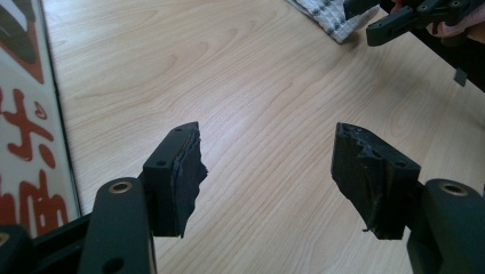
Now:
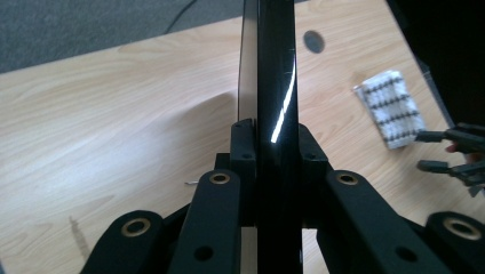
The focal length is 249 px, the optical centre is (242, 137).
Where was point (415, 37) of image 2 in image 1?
hidden
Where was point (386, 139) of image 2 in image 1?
[330, 31]
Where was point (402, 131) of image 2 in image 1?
[343, 12]
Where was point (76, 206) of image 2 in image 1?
out of view
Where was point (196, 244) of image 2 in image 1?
on the gripper
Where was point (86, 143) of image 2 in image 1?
out of view
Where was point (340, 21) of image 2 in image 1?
out of view
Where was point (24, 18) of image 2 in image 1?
out of view
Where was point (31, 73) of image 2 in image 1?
out of view
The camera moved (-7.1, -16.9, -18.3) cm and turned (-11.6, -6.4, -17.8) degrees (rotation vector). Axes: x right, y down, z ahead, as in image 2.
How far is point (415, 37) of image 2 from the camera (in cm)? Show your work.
In image 1: hidden, so can't triangulate
Estimated depth ~ 120.4 cm
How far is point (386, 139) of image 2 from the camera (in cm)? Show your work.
In image 1: (330, 31)
Lens distortion: small
With the camera's turn undone = (330, 31) rotated by (11.6, 6.4, 17.8) degrees = (416, 1)
Parallax in y = 1 - 139 = -138 px
Pixels from centre = 1 - 137 = -136 px
Depth = (focal length * move down - pixels from centre * move ahead) / parallax = (249 * (-16.9) - (-136) * (-18.3)) / (-138) = (-4208.1 - 2488.8) / (-138) = -6696.9 / (-138) = 48.5 cm
